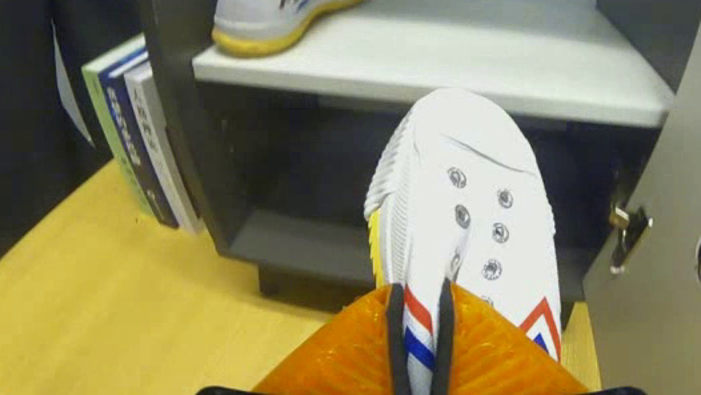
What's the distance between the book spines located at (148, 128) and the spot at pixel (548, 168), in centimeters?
approximately 43.7 cm
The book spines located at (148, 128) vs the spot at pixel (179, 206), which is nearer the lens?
the book spines located at (148, 128)
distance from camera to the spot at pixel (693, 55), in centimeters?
approximately 17.2 cm
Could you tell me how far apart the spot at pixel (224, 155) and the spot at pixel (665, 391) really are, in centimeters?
approximately 37.3 cm
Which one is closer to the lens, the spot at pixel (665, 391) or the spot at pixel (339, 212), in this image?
the spot at pixel (665, 391)
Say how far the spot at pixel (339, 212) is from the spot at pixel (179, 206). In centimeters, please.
approximately 22.4 cm
